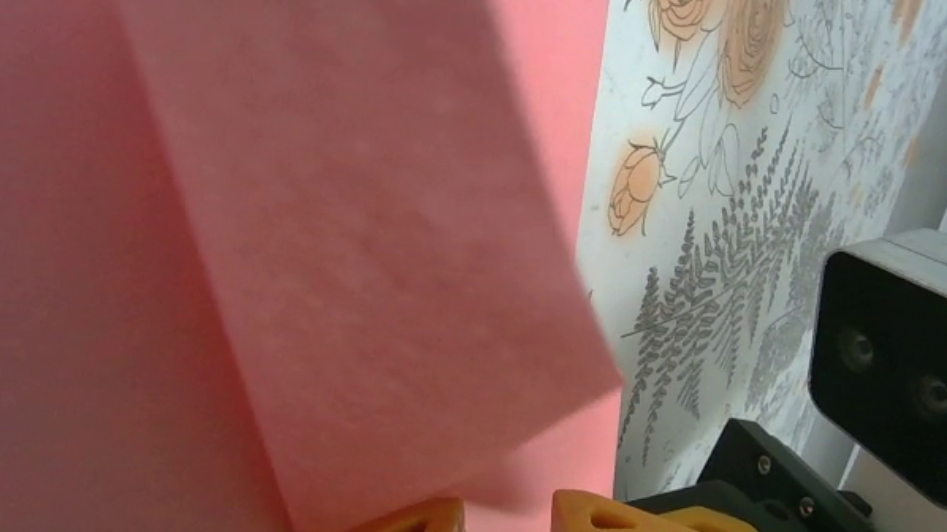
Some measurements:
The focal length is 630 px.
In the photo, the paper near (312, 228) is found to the left of the gripper.
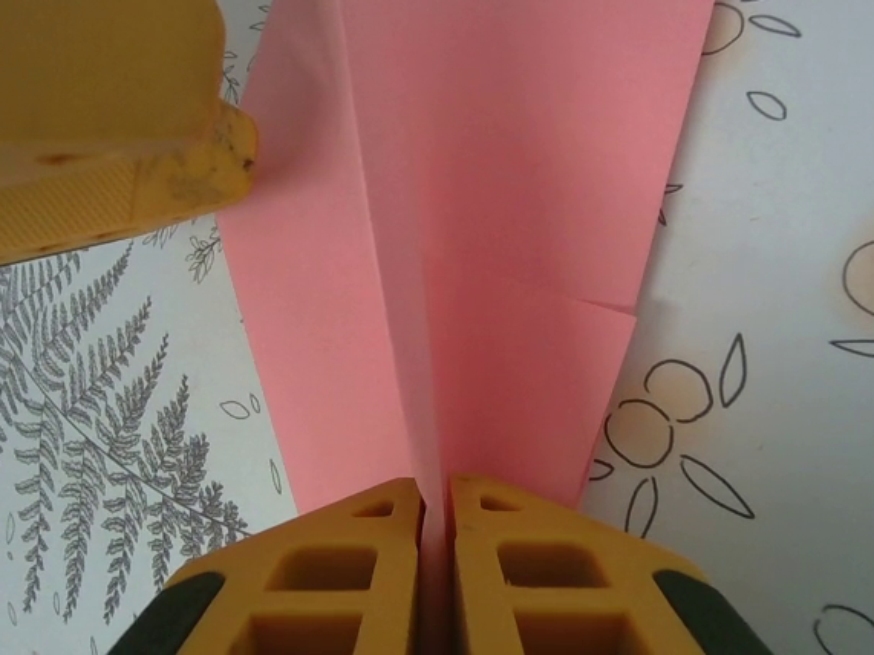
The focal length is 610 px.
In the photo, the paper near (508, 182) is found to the right of the gripper.
